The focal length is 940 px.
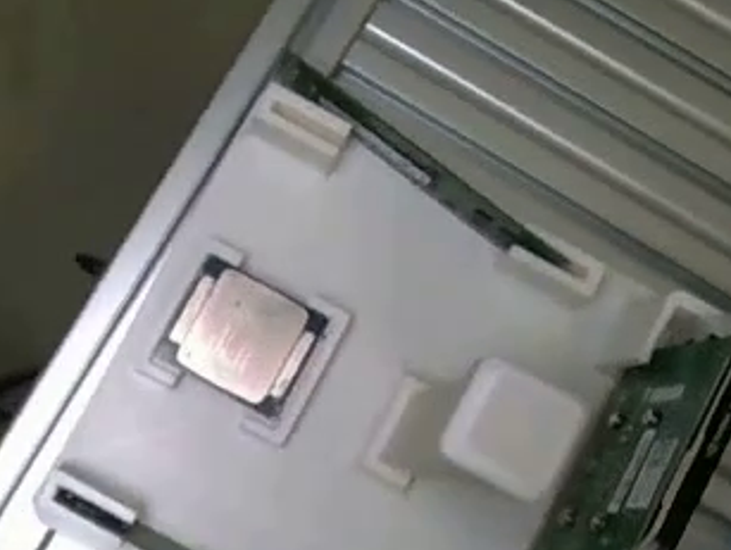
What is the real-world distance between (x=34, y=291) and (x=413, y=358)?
3.089 feet

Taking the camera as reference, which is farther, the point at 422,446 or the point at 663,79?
the point at 663,79

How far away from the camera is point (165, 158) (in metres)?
1.26

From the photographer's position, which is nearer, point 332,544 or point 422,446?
point 422,446

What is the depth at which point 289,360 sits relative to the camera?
1.167 ft

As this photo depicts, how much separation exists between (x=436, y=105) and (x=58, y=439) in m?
0.21

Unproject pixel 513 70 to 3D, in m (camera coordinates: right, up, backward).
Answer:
(0.059, 0.083, -0.413)

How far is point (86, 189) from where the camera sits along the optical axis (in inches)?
48.69

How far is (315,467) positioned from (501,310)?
96 mm

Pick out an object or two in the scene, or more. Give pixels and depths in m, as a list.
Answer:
- processor chip (251, 341): 0.353 m
- white tray (420, 279): 0.381 m

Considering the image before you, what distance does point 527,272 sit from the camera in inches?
14.69

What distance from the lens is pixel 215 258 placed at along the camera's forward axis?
0.36 meters

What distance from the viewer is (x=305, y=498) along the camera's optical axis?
357 mm

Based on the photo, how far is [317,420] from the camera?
36.3cm

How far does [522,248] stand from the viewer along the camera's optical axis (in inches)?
14.54

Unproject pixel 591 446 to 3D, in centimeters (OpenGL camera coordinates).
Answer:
(8.4, -6.5, -36.4)

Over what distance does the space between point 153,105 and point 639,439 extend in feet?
3.45

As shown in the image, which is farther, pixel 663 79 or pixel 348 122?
pixel 663 79
